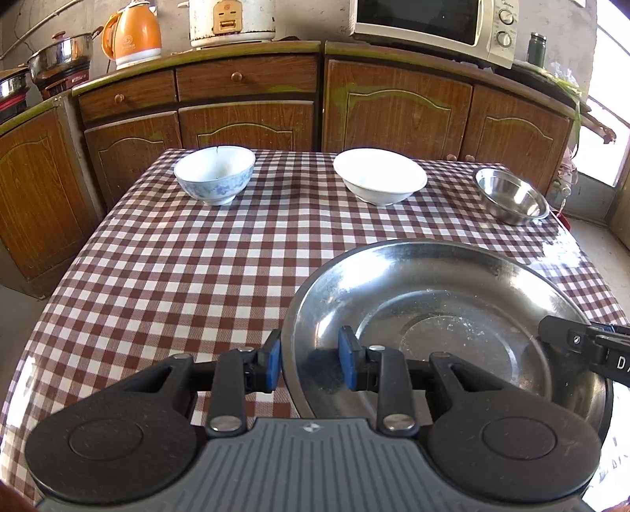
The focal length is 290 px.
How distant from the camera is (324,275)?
0.19 metres

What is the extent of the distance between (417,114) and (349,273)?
0.62 metres

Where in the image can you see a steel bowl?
(512, 197)

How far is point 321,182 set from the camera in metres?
0.50

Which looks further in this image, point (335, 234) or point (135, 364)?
point (335, 234)

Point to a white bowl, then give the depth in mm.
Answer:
[380,175], 490 mm

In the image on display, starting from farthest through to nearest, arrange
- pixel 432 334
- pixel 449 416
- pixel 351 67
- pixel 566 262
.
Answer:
pixel 351 67
pixel 566 262
pixel 432 334
pixel 449 416

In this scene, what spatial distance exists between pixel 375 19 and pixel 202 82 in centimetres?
46.5

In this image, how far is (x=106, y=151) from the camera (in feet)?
2.30

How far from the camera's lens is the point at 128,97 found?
1.963 ft

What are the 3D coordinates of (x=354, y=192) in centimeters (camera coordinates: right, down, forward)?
(6.2, -11.7, 43.7)

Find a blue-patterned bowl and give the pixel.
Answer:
(215, 173)

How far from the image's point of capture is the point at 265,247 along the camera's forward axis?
0.37m

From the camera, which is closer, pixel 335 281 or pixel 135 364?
pixel 335 281

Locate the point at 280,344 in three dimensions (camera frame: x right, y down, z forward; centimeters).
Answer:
(-1.6, 3.6, 13.9)

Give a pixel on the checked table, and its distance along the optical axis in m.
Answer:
[177, 276], 0.331 m

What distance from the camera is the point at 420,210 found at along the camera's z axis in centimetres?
45.3

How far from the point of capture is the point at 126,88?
1.902 ft

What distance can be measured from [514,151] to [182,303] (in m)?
0.88

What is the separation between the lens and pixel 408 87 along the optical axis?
58.3 cm

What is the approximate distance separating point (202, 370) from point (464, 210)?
49.9 centimetres

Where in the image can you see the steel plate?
(453, 315)
